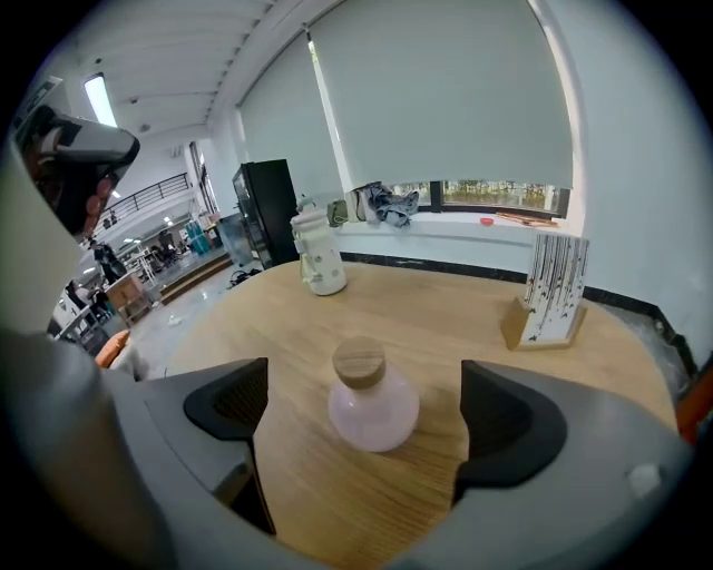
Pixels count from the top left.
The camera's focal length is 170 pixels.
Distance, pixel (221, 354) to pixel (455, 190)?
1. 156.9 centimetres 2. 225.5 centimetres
1.
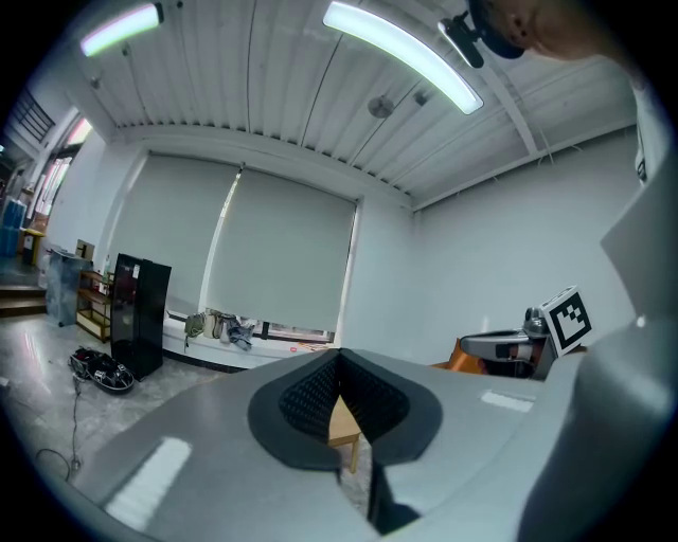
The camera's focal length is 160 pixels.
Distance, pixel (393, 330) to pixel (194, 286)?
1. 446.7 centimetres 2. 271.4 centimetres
2.
